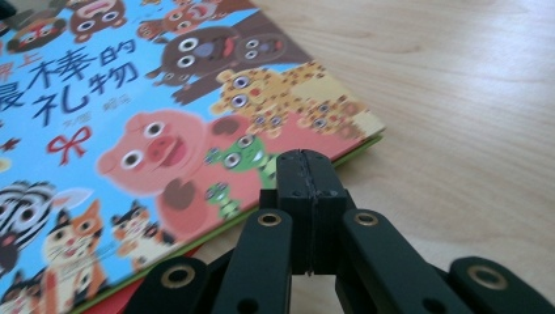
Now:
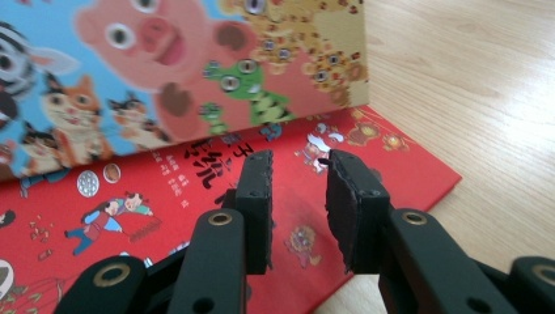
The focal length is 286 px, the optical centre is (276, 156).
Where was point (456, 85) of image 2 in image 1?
[334, 35]
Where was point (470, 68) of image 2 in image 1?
[348, 17]
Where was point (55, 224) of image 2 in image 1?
out of view
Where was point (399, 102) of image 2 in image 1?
hidden
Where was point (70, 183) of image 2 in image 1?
out of view
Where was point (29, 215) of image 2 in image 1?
out of view
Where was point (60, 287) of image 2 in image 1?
out of view
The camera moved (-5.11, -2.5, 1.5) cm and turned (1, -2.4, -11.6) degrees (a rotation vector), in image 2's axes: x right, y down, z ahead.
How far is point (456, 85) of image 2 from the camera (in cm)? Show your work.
In image 1: (334, 35)
Lens distortion: small
Without the rotation = (334, 35) rotated by (-1, 2.4, 11.6) degrees = (369, 55)
Parallax in x = 369 - 456 = -87 px
Pixels from centre = 369 - 276 = 93 px
Depth = (focal length · move right - pixels from centre · move ahead) / parallax = (286 · (-5.11) - 93 · 1.5) / (-87) = (-1461.46 - 139.5) / (-87) = -1600.96 / (-87) = 18.4 cm
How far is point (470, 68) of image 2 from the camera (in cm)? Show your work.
In image 1: (348, 17)
Lens distortion: small
Without the rotation = (348, 17) rotated by (-1, 2.4, 11.6) degrees = (386, 40)
Parallax in x = 386 - 470 = -84 px
Pixels from centre = 386 - 276 = 110 px
Depth = (focal length · move right - pixels from centre · move ahead) / parallax = (286 · (-5.11) - 110 · 1.5) / (-84) = (-1461.46 - 165) / (-84) = -1626.46 / (-84) = 19.4 cm
